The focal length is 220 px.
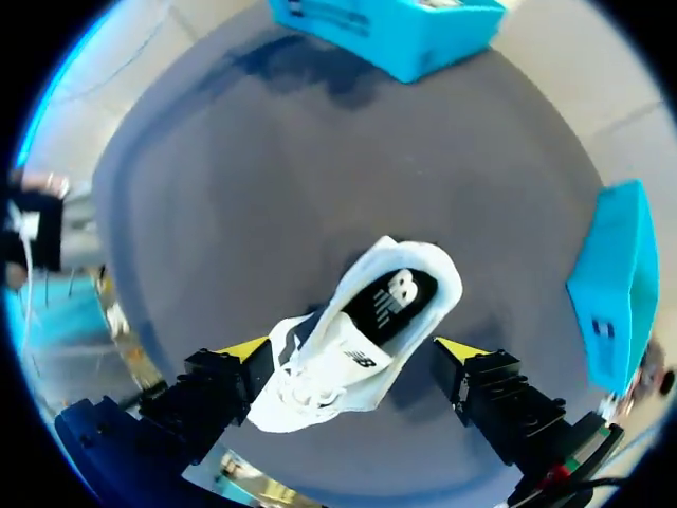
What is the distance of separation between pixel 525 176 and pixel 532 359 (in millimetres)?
291

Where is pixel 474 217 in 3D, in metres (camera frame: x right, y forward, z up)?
(0.153, 0.248, 0.054)

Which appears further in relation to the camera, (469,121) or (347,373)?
(469,121)

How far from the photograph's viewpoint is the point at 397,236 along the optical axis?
249 millimetres

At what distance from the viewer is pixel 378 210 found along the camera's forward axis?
24.9 centimetres

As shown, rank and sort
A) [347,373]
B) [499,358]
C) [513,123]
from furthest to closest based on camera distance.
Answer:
[513,123] > [347,373] > [499,358]

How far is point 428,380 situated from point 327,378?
159 millimetres

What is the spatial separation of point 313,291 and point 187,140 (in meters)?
0.326

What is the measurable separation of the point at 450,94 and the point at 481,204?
183mm

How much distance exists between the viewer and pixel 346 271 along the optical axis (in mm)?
250

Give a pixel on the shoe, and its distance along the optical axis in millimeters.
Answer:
(349,361), 161 millimeters

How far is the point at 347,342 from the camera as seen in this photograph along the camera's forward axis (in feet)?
0.522

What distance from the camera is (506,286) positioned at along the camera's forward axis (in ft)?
0.813

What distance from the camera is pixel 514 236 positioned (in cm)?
24.7

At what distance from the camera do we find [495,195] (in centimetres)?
24.7

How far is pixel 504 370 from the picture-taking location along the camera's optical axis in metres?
0.060

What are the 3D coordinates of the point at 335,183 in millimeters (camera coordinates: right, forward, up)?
(-20, 250, 90)

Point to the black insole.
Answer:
[386, 305]

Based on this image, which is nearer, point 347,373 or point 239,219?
point 347,373
